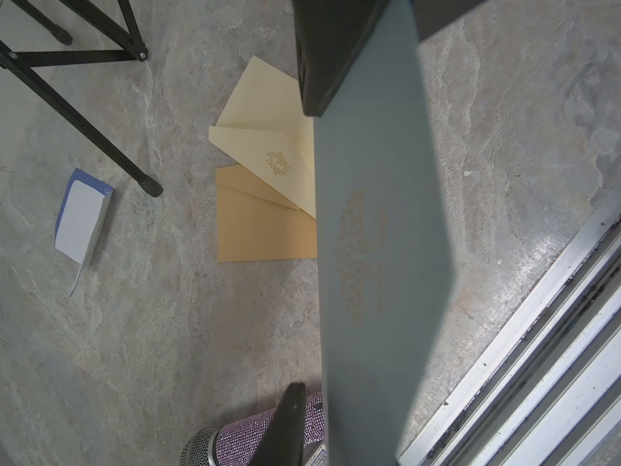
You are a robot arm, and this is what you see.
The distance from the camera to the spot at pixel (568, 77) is 8.7 inches.
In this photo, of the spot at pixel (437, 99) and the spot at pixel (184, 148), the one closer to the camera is the spot at pixel (437, 99).
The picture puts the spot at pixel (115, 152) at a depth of 11.9 inches.
